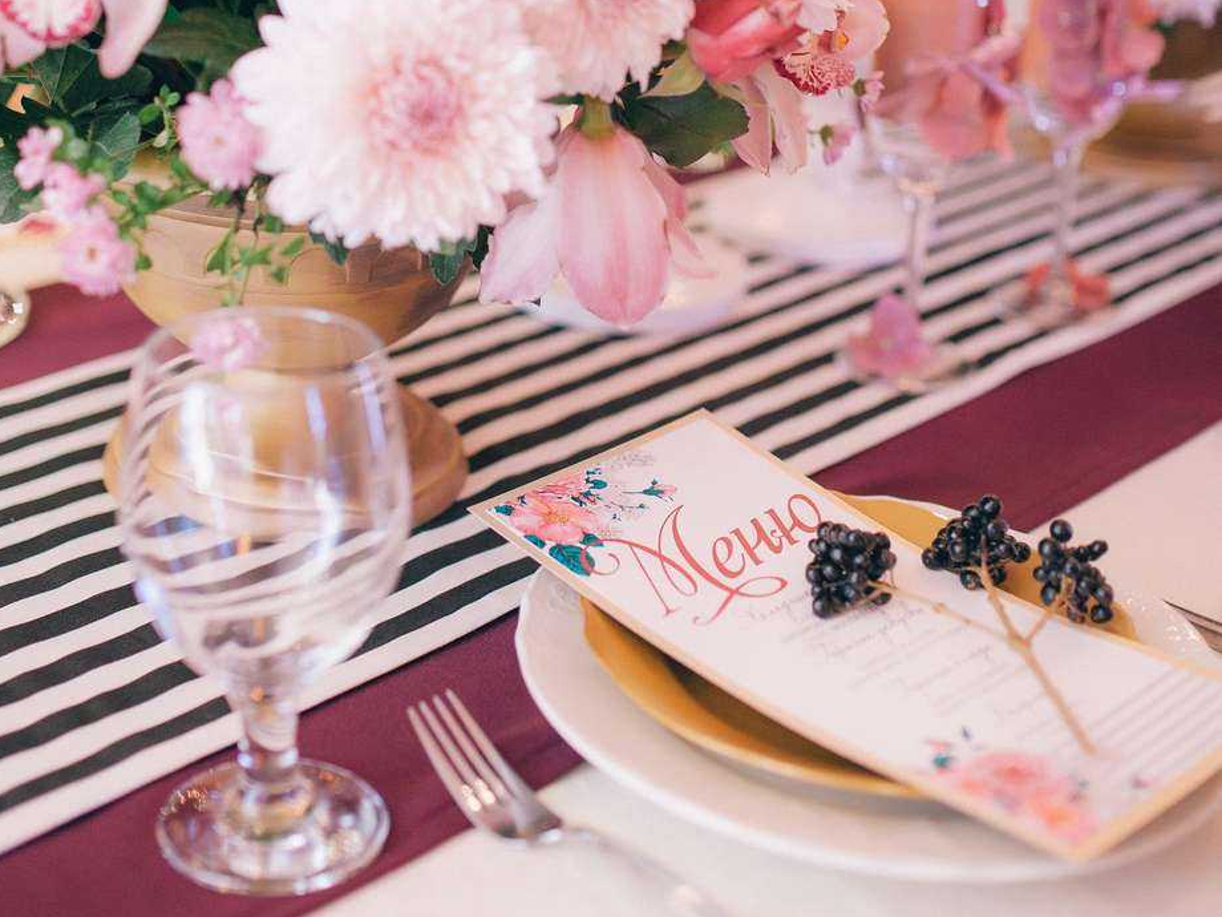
Query: Which is more close to camera, the point at 480,594 or the clear wine glass located at 266,568?
Result: clear wine glass located at 266,568
Query: Which is more close to camera, the gold footed vase or the point at 1212,95?
Result: gold footed vase
Query: how far away is the gold tray from the camera in this shot
Give it in millimeters. Number only.
Result: 931
Query: Is the silver fork more distant from the camera than 500 millimeters? Write 1 for yes and 0 for no.
Result: 1
